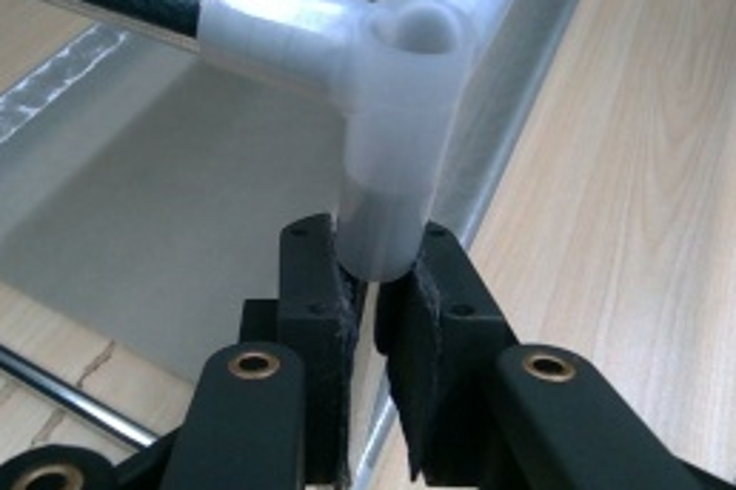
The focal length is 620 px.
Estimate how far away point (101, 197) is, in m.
0.311
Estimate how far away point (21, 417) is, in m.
0.241
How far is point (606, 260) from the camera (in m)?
0.290
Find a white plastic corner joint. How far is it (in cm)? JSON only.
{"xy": [400, 66], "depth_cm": 6.7}
